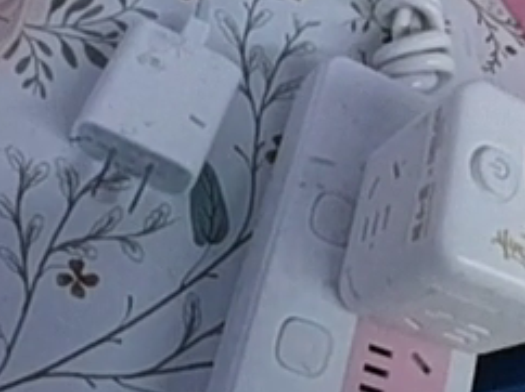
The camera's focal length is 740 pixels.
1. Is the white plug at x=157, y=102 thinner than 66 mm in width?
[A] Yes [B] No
A
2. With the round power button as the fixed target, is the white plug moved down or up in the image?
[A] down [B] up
A
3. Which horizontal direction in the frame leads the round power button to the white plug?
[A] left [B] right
A
